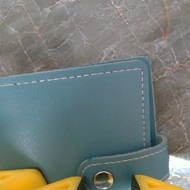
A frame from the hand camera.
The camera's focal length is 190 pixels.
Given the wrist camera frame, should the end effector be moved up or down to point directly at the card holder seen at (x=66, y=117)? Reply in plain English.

Go up to aim at the card holder seen at (x=66, y=117).

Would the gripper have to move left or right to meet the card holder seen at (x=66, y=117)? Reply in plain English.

The card holder seen at (x=66, y=117)? left.

